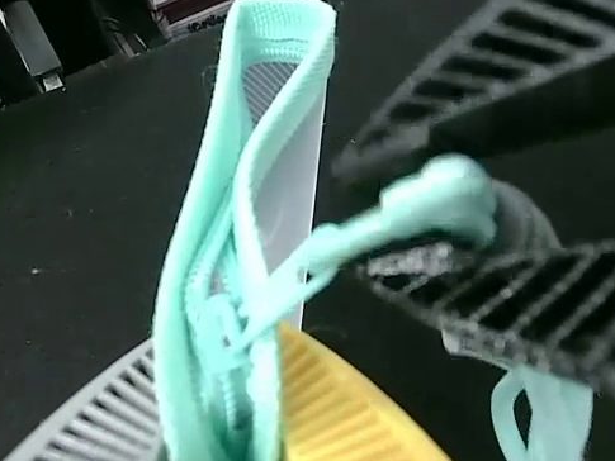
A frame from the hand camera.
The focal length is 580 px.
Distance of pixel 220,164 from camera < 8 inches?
yes
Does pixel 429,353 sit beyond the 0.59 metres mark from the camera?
no
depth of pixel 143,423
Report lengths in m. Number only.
0.094
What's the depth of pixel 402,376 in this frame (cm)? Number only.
30.3
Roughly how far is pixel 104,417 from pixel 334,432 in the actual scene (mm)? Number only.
38
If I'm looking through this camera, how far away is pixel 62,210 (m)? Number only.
0.384
